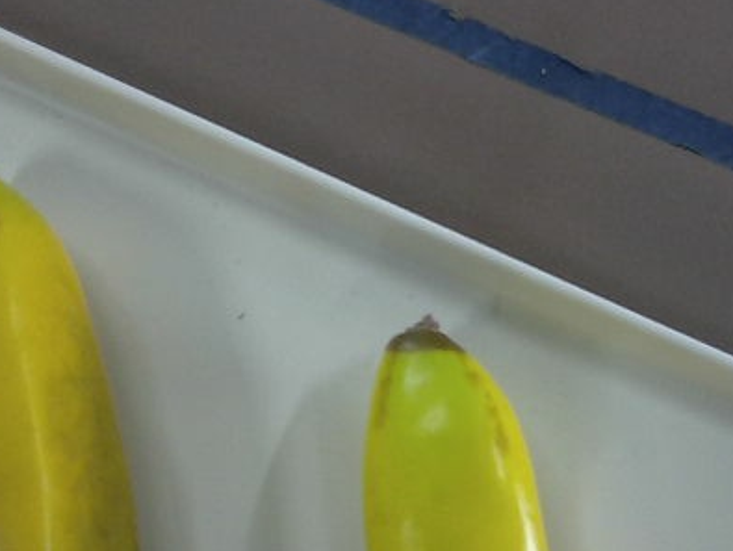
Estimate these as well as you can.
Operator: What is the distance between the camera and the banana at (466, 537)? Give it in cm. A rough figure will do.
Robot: 15
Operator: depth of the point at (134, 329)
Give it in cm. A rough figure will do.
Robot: 20
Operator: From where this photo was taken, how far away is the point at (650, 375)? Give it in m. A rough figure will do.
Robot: 0.19
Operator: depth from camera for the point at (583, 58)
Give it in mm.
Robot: 202
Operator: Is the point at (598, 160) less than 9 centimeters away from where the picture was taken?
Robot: no
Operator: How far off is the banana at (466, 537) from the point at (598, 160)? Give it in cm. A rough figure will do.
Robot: 9
